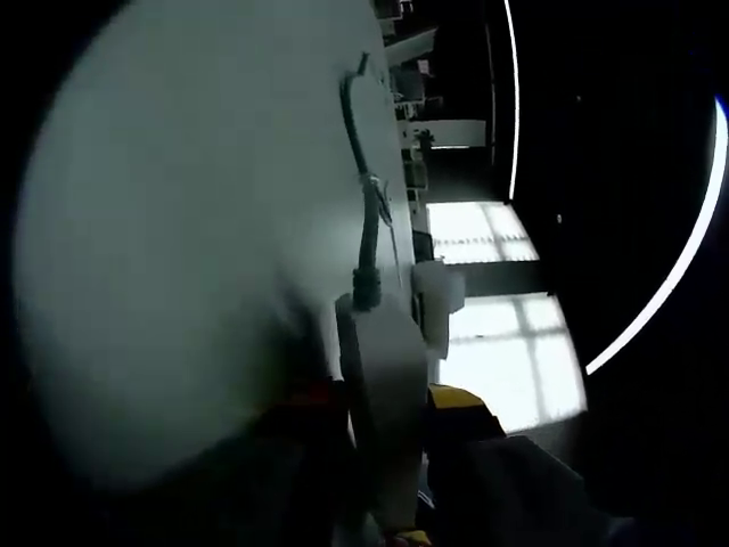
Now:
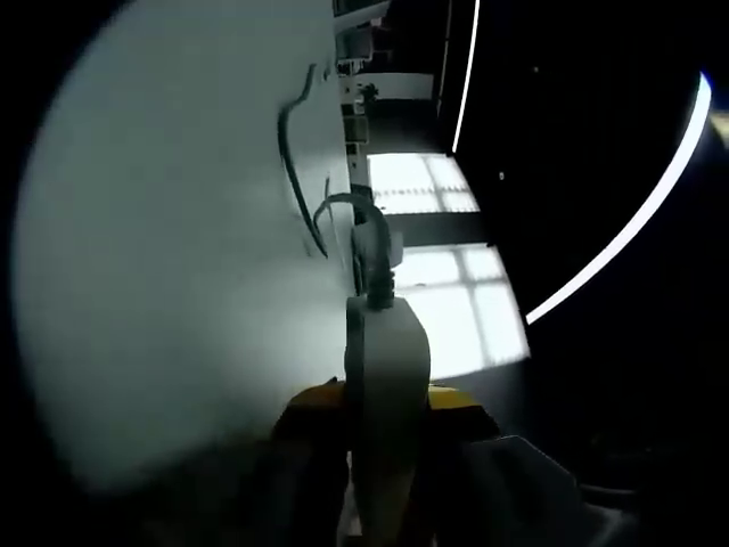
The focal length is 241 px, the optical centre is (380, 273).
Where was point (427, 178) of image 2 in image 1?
[486, 227]
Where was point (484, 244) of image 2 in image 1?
[544, 293]
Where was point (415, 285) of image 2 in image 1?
[474, 337]
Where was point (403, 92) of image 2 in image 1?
[458, 140]
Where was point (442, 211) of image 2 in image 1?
[502, 260]
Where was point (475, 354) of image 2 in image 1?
[531, 409]
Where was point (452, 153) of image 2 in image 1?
[510, 200]
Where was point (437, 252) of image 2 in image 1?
[497, 302]
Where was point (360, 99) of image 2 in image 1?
[417, 145]
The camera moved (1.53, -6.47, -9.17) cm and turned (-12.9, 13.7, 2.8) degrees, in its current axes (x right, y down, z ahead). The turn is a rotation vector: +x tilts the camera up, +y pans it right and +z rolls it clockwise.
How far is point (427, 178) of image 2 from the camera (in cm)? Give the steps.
In image 1: (486, 227)
Lens distortion: too large to triangulate
Estimated depth ~ 398.5 cm
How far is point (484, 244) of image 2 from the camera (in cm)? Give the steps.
In image 1: (544, 293)
Lens distortion: too large to triangulate
Estimated depth ~ 328.6 cm
